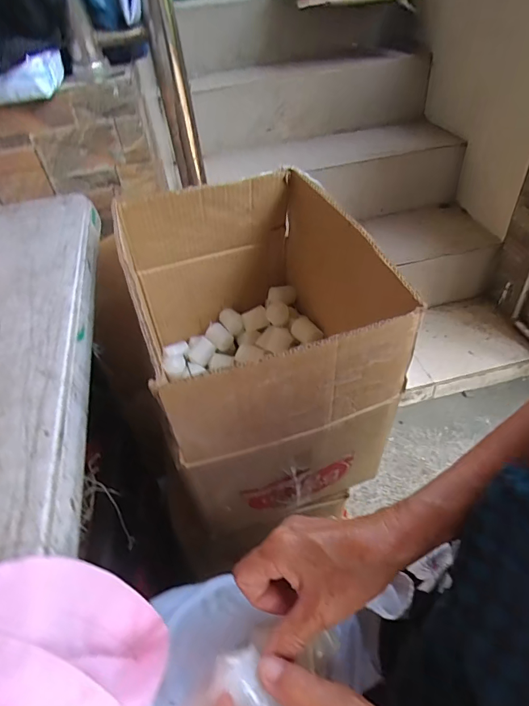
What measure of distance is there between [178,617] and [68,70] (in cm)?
80.3

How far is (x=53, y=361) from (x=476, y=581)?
1.217 feet

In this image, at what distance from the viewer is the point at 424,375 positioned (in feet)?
3.849

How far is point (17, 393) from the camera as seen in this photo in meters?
0.356

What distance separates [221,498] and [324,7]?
5.426ft

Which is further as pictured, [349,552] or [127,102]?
[127,102]

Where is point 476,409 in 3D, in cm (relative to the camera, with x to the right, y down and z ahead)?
(60.0, 15.8, 119.5)

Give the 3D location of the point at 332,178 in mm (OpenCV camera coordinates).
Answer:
(231, -595, 1413)

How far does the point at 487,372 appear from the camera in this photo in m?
1.175

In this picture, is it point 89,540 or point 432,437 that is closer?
point 89,540

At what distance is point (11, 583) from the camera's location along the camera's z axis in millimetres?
243

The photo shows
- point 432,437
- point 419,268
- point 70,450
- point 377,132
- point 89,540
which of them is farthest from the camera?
point 377,132

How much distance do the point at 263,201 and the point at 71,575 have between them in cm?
53.3

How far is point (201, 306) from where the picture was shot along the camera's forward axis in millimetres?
763

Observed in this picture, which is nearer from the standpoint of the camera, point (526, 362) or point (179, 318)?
point (179, 318)

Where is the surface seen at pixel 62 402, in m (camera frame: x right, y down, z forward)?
(-0.169, 0.042, 0.350)

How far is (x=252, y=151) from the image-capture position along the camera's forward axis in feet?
5.336

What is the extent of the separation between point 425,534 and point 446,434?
0.926m

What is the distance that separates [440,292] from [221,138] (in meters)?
0.983

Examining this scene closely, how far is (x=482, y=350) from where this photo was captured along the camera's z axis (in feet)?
4.019

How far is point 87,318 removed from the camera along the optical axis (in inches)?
18.45

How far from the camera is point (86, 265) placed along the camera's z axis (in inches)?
20.54

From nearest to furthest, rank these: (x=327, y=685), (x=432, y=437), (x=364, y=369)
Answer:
(x=327, y=685)
(x=364, y=369)
(x=432, y=437)
